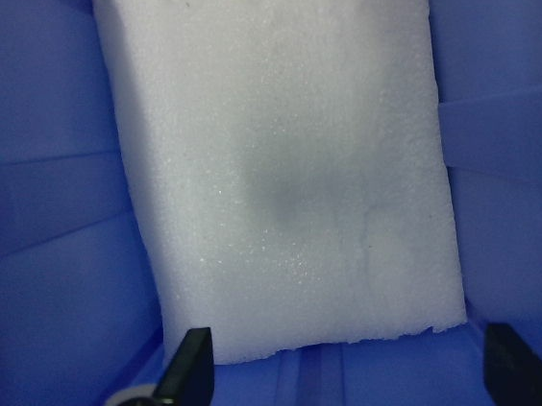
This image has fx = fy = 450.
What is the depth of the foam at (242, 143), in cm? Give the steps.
True span ~ 16.5 cm
Endpoints: (124, 158), (436, 121)
Span in the image = sqrt((436 - 124)**2 + (158 - 121)**2) = 314 px
Distance from the camera = focal length * true span / span in the image = 450 * 16.5 / 314 = 23.6 cm
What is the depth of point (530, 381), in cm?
11.3
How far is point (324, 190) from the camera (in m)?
0.234
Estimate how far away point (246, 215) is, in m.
0.236
